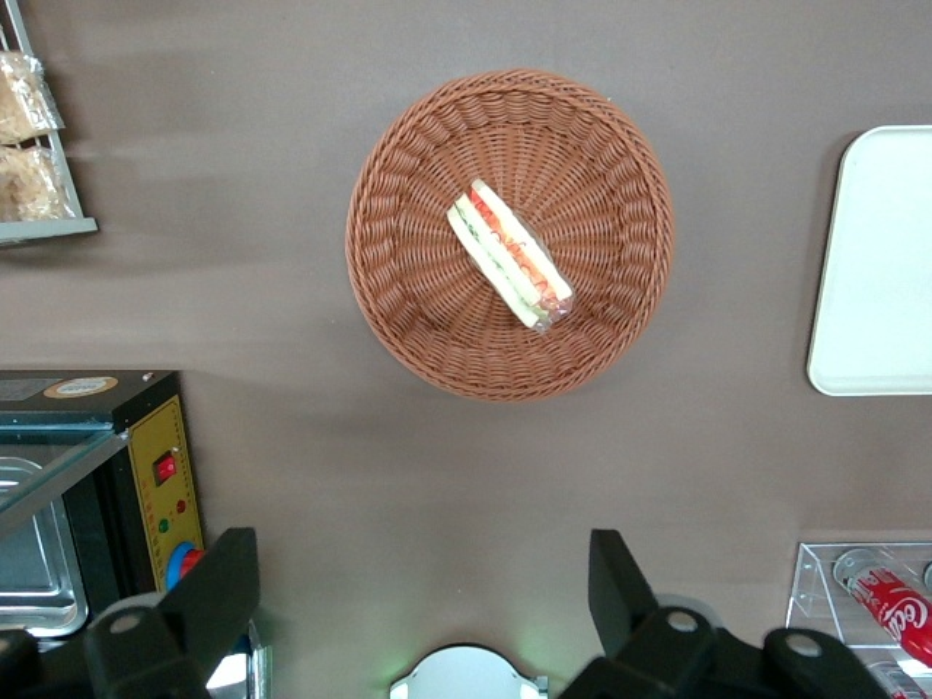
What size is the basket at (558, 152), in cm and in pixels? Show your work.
Actual size ≈ 29.3 cm
Edge pixels: (509, 70), (509, 401)
Size in the image = 401 - 70 = 331 px
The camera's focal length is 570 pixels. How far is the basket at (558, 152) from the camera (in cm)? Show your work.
Depth = focal length * actual size / size in the image = 570 * 29.3 / 331 = 50.5 cm
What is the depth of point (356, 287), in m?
0.522
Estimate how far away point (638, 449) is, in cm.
62.4
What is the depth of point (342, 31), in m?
0.509
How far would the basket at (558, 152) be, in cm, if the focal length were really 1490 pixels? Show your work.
Depth = focal length * actual size / size in the image = 1490 * 29.3 / 331 = 131.9 cm
